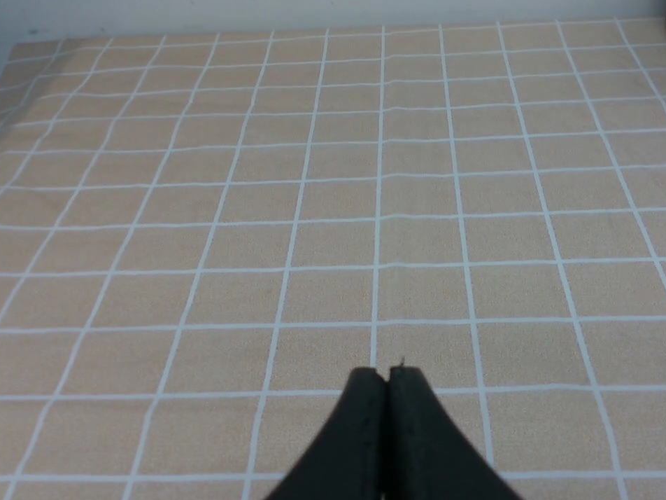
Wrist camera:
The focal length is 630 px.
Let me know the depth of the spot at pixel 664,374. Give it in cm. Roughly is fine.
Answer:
26 cm
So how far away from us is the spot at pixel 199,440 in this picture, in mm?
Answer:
256 mm
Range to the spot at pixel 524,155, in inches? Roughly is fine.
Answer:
15 in
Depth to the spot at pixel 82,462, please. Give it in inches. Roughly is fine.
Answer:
10 in
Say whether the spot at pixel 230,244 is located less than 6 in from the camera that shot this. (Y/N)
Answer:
N
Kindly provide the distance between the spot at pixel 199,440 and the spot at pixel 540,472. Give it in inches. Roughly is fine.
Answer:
5 in
